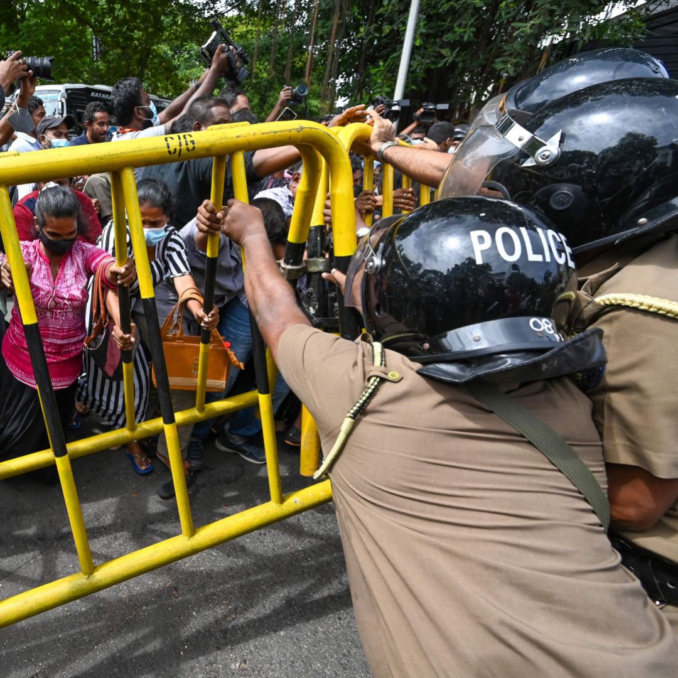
Estimate the physical length of the barricade vertical bar @ (155, 349) from the picture. Answer in a sentence.
=> The longest visible dimension of the barricade vertical bar @ (155, 349) is 3.2 feet.
will need to grip the tan leather handbag, how wide is it
Answer in a sentence.
=> From the image, the width of the tan leather handbag is estimated at 0.9 feet.
Is it the barricade vertical bar @ (155, 349) or the sneaker @ (240, 448) that's closer to the camera? Answer in a sentence.
=> Out of the barricade vertical bar @ (155, 349) and the sneaker @ (240, 448), closest to the camera is the barricade vertical bar.
